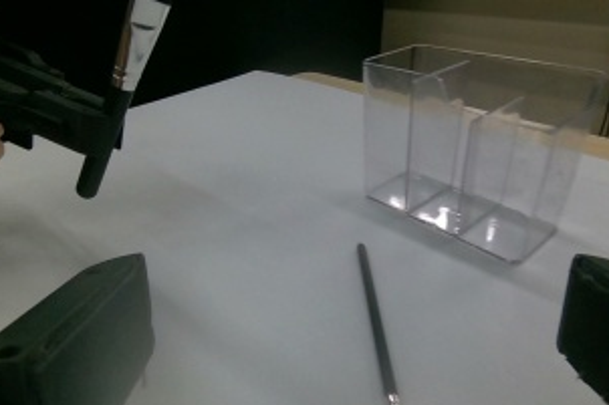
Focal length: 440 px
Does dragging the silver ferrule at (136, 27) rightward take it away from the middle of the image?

no

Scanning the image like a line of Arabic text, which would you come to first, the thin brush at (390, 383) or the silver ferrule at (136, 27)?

the thin brush

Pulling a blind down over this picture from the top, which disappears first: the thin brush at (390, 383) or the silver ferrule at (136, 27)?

the silver ferrule

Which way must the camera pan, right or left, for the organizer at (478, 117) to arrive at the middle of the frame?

right

